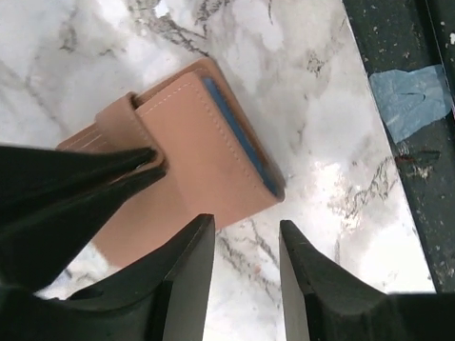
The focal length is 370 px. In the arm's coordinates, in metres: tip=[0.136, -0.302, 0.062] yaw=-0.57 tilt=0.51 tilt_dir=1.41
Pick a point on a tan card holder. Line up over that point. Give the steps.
Tan card holder: pixel (222, 177)
Going straight down, the gripper lands at: (261, 195)
Error right in the image ≈ -0.019 m
Error up in the image ≈ 0.008 m
Image right, in the arm's axes = (cos(yaw), sin(yaw)) = (cos(-0.57), sin(-0.57)) = (0.842, -0.540)
Image up, in the arm's axes = (-sin(yaw), cos(yaw)) = (0.540, 0.842)
Move = error right · image right + error up · image up = -0.019 · (0.842, -0.540) + 0.008 · (0.540, 0.842) = (-0.012, 0.017) m
Goal = tip + move = (0.136, -0.302) + (-0.012, 0.017) = (0.124, -0.285) m
Distance to move = √((-0.012)² + 0.017²) = 0.021 m
Lined up already (within 0.02 m)? 0.021 ≥ 0.02, so no
